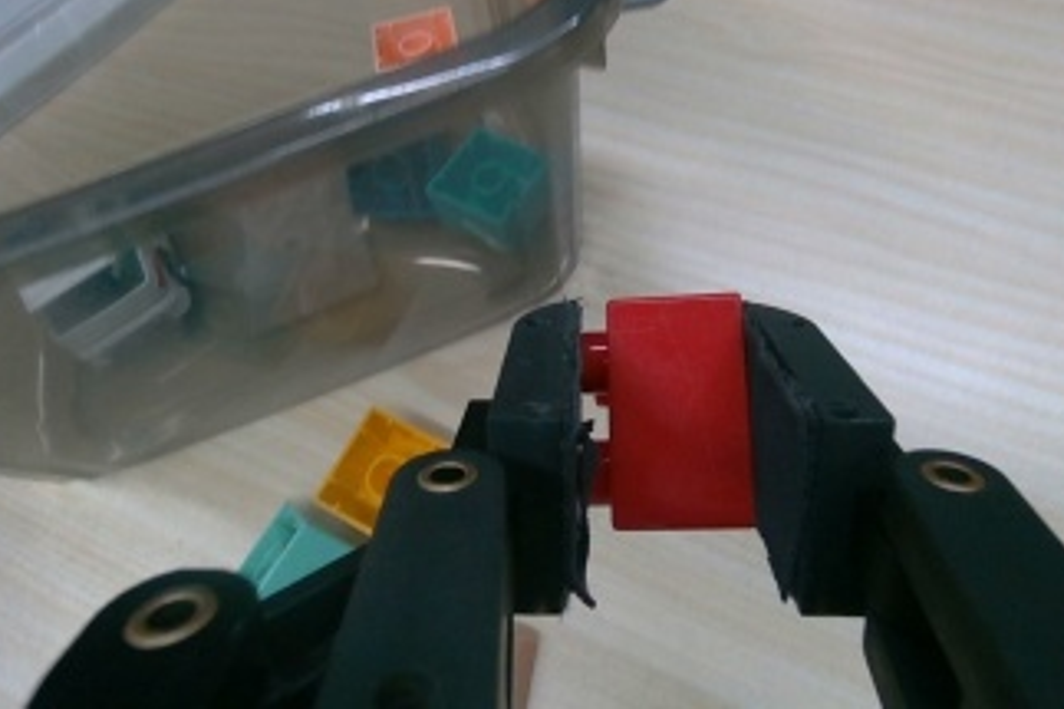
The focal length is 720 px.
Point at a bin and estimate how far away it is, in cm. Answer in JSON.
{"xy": [311, 123], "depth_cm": 12.3}
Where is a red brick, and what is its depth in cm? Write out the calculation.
Location: (676, 403)
Edge pixels: (660, 299), (676, 529)
Apparent size = sqrt((676 - 660)**2 + (529 - 299)**2) = 231 px
Real size ~ 3.3 cm
Depth = focal length * real size / apparent size = 720 * 3.3 / 231 = 10.3 cm
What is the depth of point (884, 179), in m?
0.259
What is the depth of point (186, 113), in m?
0.300
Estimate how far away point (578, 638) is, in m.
0.203
